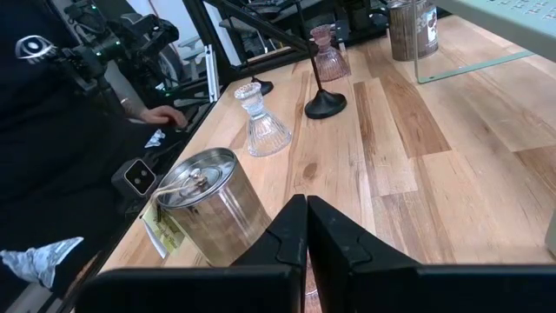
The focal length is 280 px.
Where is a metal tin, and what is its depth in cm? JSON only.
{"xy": [209, 199], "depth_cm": 21.7}
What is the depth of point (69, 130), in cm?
51.3
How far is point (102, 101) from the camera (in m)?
0.54
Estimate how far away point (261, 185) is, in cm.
35.2
